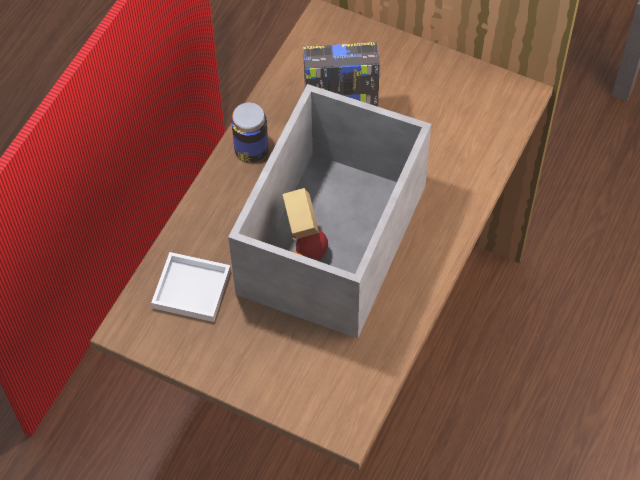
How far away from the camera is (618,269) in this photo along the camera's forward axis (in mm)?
3675

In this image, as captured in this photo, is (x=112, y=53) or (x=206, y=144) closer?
(x=112, y=53)

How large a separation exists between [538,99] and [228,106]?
118.1cm

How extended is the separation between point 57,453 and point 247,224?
1.074 meters

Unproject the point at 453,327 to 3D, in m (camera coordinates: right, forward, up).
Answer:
(0.340, 3.593, -0.223)

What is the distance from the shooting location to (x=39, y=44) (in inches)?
160.73

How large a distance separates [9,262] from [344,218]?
2.339 feet

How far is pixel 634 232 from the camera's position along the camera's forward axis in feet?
12.248

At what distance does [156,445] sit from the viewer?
3434mm

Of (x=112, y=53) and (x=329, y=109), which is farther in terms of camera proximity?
(x=112, y=53)

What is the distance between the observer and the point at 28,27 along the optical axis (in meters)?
4.116

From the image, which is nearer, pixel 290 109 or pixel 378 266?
pixel 378 266

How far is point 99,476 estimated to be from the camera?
3394 mm

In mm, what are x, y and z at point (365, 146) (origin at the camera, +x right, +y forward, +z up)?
(92, 2859, 189)

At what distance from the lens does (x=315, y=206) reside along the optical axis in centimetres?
289.4

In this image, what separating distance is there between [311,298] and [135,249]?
1040 mm

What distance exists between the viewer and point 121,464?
3.410 m

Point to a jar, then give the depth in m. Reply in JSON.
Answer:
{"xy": [250, 132], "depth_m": 2.865}
